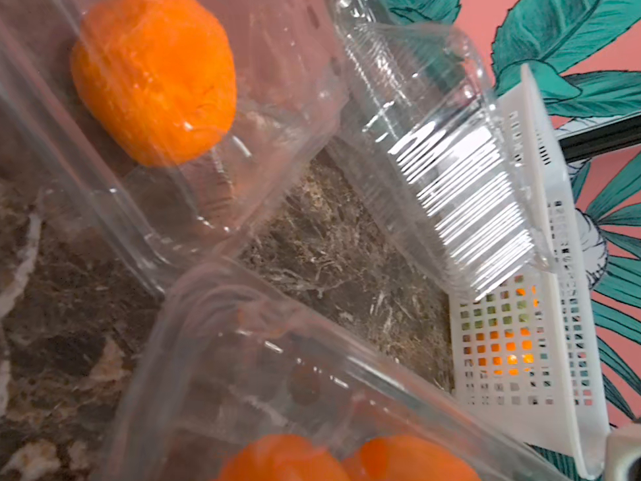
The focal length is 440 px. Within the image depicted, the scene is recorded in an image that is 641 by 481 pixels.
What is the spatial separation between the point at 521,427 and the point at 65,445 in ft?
1.096

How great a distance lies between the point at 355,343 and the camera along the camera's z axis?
0.288 metres

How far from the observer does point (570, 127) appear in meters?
0.697

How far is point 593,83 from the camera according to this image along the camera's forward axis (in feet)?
2.013

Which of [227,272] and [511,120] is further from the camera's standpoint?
[511,120]

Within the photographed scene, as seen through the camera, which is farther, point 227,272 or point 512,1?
point 512,1

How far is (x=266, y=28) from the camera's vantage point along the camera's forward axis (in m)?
0.276

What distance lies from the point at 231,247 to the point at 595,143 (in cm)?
68.6

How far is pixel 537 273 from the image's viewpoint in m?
0.369

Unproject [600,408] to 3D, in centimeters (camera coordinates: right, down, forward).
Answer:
(32.6, 18.4, 50.3)

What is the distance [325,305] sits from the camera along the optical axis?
0.888 ft

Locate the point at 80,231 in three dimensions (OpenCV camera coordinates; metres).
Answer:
(-0.085, -0.002, 0.158)

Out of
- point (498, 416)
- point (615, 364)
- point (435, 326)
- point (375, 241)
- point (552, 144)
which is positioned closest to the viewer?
point (375, 241)

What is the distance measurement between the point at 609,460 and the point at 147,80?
0.188m

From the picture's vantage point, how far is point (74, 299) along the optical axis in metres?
0.151

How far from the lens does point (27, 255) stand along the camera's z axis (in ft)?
0.466

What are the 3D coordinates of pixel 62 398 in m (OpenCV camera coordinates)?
(-0.083, 0.048, 0.141)

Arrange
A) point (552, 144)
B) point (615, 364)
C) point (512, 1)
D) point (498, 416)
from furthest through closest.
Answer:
point (615, 364) > point (552, 144) > point (512, 1) > point (498, 416)

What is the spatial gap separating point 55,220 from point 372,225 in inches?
9.07

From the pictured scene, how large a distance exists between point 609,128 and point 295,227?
2.091 feet

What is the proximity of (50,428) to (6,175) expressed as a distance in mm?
76

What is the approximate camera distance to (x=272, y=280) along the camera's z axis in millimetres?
236

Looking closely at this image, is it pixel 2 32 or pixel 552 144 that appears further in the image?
pixel 552 144
